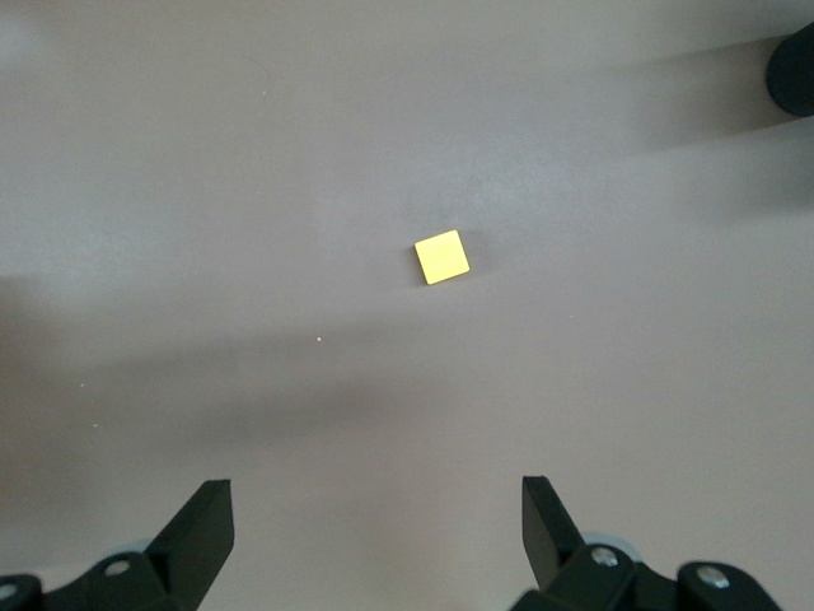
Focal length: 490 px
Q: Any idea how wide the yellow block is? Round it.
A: 2 inches
